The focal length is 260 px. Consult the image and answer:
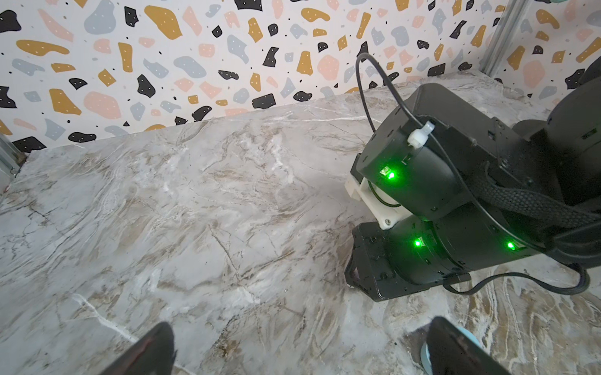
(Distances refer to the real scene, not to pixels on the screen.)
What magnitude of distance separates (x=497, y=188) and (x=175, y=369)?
327mm

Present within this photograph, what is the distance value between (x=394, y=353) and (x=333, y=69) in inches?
22.54

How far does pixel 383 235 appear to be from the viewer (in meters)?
0.248

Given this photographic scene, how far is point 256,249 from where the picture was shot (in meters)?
0.363

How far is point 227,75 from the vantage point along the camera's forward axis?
0.570 meters

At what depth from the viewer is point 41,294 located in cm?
32.4

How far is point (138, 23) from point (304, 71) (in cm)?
33.9

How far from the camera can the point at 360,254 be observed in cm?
24.6

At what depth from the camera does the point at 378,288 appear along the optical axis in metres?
0.224

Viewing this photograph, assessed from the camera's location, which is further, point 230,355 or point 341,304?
point 341,304

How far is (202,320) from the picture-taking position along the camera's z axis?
302mm

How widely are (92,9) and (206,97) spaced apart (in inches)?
8.70

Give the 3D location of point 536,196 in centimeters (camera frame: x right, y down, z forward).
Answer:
(12.4, 0.4, 13.5)

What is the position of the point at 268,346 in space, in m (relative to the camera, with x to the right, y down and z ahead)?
(-0.036, 0.165, 0.283)

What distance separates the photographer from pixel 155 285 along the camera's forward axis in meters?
0.331

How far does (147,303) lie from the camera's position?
0.316 metres

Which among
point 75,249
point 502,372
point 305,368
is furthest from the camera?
point 75,249

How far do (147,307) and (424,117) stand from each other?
353 millimetres

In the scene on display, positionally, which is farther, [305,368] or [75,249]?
[75,249]

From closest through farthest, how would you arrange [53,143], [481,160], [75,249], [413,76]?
[481,160], [75,249], [53,143], [413,76]

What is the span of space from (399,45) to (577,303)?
1.924 ft

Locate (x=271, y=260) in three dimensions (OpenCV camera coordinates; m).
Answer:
(-0.040, 0.094, 0.352)

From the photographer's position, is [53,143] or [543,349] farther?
[53,143]
